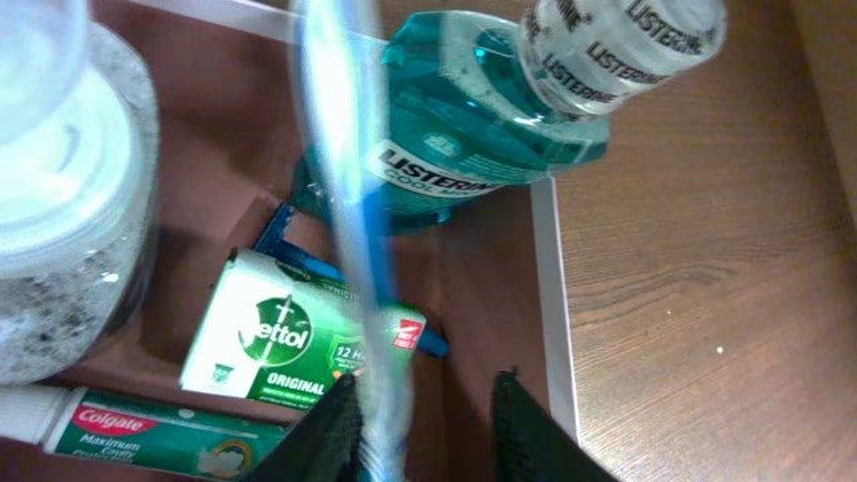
The TCP must translate sideways to align with the soap box @ x=277, y=343, by 0.059 m to the left.
Judging by eye, the soap box @ x=277, y=343 is 0.171 m from the camera.
